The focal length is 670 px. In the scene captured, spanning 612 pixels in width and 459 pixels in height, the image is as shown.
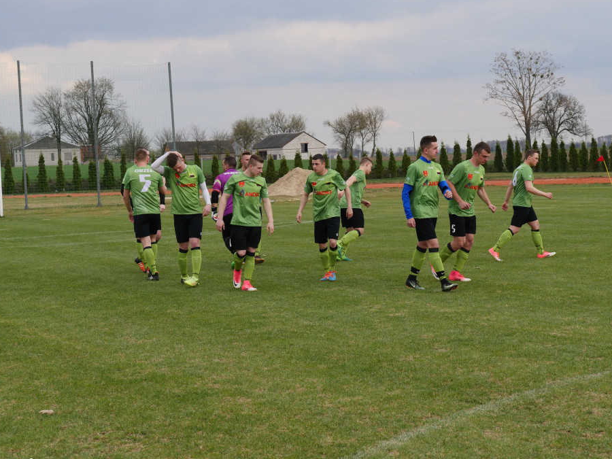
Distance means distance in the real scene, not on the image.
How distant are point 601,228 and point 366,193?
2330cm

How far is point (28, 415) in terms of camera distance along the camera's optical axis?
4763 mm

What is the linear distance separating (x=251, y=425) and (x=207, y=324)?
307cm

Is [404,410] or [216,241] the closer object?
[404,410]

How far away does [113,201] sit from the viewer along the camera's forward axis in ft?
124

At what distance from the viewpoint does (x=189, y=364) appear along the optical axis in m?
5.97

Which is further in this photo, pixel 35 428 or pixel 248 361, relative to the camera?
pixel 248 361

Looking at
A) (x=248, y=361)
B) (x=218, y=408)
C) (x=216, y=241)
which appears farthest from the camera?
(x=216, y=241)

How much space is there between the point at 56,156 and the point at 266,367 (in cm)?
5119

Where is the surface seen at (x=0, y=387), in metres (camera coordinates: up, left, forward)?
(-1.27, 2.47, 5.40)

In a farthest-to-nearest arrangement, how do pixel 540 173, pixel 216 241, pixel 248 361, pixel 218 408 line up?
1. pixel 540 173
2. pixel 216 241
3. pixel 248 361
4. pixel 218 408

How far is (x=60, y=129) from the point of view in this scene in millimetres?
46267

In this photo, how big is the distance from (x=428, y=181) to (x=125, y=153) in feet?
109

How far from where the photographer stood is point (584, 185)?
132 feet

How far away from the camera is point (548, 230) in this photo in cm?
1623

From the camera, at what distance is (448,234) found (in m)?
15.6

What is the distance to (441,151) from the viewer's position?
192 ft

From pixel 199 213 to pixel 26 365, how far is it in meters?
4.49

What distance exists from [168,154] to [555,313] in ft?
19.3

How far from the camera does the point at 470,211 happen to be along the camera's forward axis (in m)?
9.91

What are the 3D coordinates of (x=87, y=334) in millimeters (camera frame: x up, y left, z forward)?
(-1121, 2325, 7113)

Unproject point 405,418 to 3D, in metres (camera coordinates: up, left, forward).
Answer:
(-1.28, -0.67, 4.54)

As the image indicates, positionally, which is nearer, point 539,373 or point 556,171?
point 539,373
